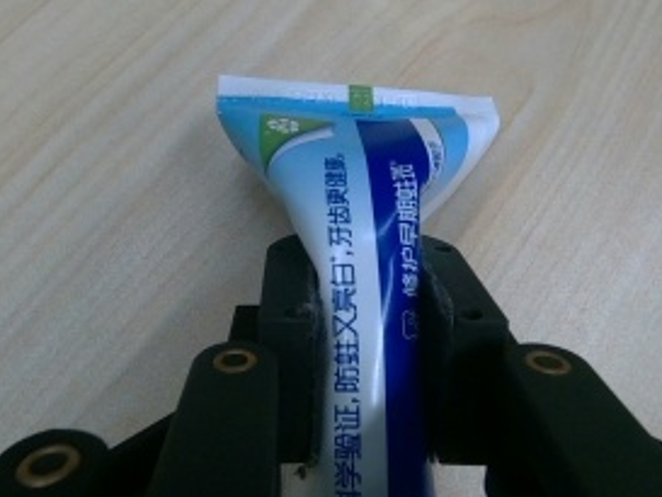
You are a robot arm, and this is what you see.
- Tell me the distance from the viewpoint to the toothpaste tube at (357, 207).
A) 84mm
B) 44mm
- A) 84mm
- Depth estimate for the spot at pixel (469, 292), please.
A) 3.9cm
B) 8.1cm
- B) 8.1cm
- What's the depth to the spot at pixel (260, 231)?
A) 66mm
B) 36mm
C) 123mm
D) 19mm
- C) 123mm
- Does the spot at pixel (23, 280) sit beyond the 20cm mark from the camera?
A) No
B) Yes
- A) No
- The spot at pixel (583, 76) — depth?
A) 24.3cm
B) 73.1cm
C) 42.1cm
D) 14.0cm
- D) 14.0cm
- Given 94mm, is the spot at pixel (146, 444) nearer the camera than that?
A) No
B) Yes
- B) Yes
